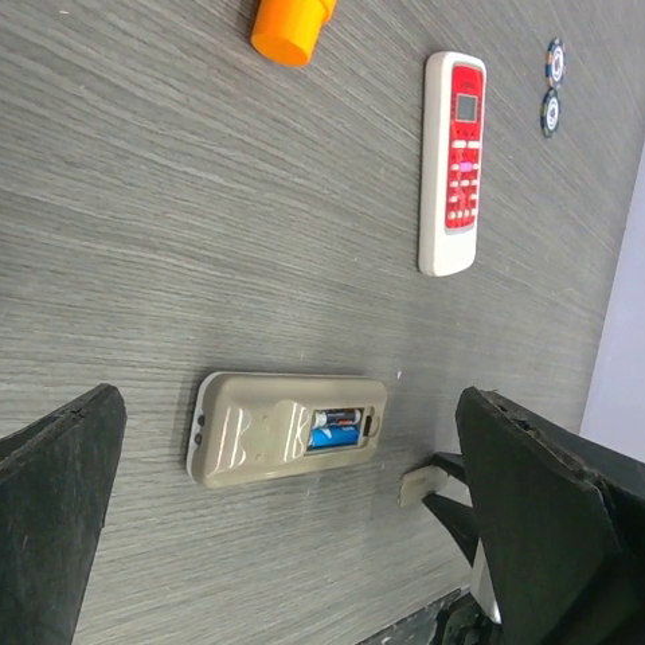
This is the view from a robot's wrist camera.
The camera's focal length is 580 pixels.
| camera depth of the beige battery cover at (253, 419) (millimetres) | 249 |
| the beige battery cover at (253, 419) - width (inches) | 1.8 |
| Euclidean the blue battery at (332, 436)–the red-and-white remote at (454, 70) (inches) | 8.7 |
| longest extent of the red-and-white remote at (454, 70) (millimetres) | 131 |
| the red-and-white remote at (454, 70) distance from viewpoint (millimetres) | 334 |
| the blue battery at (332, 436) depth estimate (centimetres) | 29.3 |
